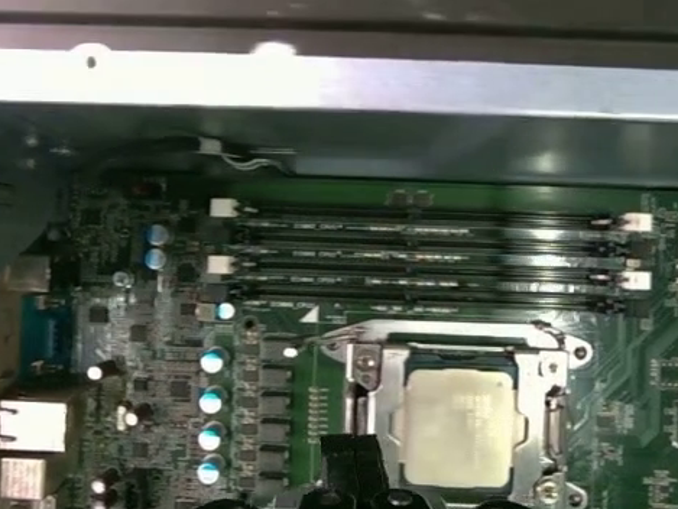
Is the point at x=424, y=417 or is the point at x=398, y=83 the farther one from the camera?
The point at x=424, y=417
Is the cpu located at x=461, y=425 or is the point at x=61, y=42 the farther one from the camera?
The cpu located at x=461, y=425
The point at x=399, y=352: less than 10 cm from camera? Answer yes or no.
No
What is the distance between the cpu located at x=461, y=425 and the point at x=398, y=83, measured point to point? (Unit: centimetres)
17.0 cm
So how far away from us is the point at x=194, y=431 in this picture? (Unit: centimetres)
22.0 cm
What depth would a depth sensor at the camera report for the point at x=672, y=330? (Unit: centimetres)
22.3 cm
